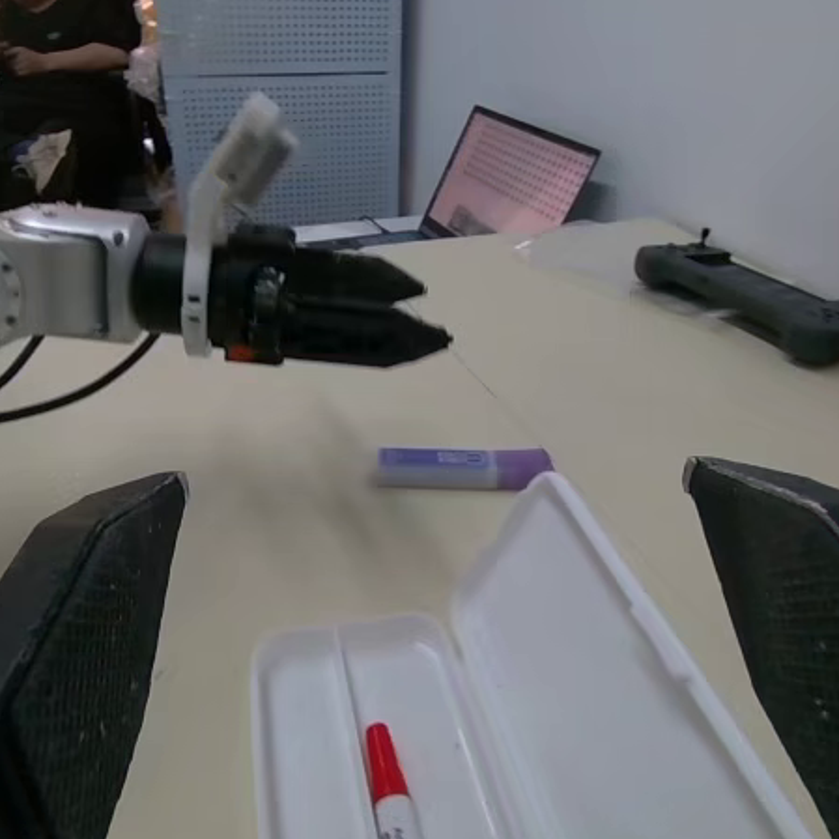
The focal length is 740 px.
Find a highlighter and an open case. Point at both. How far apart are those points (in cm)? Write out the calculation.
Highlighter: pixel (462, 466), depth: about 43.6 cm
Open case: pixel (527, 714), depth: about 27.3 cm
Gap in the image plane: about 8.2 cm
Depth gap = 43.6 - 27.3 = 16.3 cm
Total distance = sqrt(gap in the image plane^2 + depth gap^2) = sqrt(8.2^2 + 16.3^2) = 18.2 cm
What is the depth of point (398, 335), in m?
0.34
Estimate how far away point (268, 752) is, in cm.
28.6
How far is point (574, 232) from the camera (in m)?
0.86
